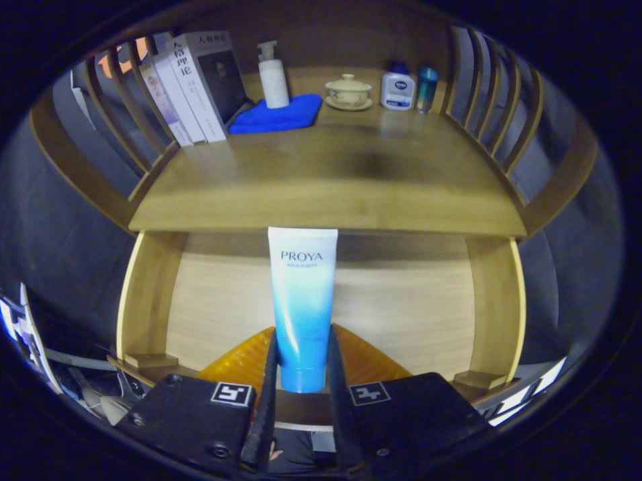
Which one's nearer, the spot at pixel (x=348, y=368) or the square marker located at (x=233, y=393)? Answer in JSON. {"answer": "square marker located at (x=233, y=393)"}
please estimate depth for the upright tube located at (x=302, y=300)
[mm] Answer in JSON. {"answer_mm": 116}
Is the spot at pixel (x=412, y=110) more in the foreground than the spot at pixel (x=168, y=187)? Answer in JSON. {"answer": false}
